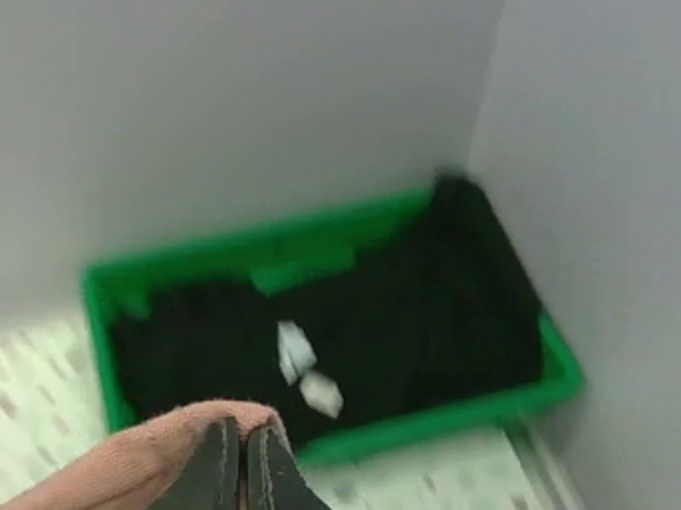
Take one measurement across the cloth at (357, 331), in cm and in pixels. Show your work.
Actual size ~ 34.3 cm
Edges: (150, 416), (520, 266)
Size in the image = sqrt((520 - 150)**2 + (416 - 266)**2) = 399 px
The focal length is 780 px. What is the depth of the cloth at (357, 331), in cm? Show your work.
Depth = focal length * actual size / size in the image = 780 * 34.3 / 399 = 67.1 cm
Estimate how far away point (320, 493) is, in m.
0.63
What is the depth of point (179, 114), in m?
0.62
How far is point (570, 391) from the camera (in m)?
0.61
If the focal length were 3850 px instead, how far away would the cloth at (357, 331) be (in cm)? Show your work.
Depth = focal length * actual size / size in the image = 3850 * 34.3 / 399 = 331.0 cm
